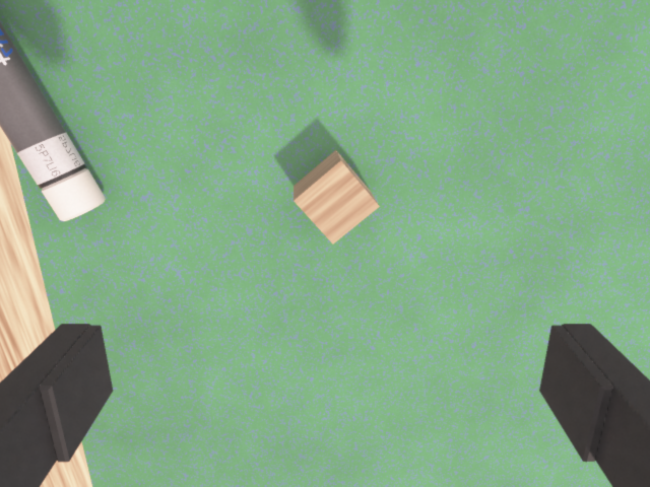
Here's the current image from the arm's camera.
Question: what is distance of the block near [334, 197] to the camera
Tell me briefly.
Answer: Approximately 0.191 m.

Question: Which one is more distant from the lens: the spot at [510, 316] or the marker near [16, 103]? Answer in a sentence.
Answer: The spot at [510, 316] is the farther one.

Question: delta depth the spot at [495, 459] vs the spot at [141, 202]? Tell me briefly.
Answer: 0.060 m, approximately.

Question: What's the length of the vector from the spot at [491, 305] to the marker near [16, 103]? Answer in a sentence.
Answer: My estimate is 0.210 m.

Question: checking depth order, the spot at [172, 381] or the spot at [485, 123] nearer the camera? Answer in a sentence.
Answer: That would be the spot at [485, 123].

Question: Is the spot at [491, 305] less than 0.4 m away from where the picture was taken?
Answer: Yes.

Question: What depth would a depth sensor at the camera report for the spot at [486, 142]? Answer in a sentence.
Answer: I'd say 0.211 m.

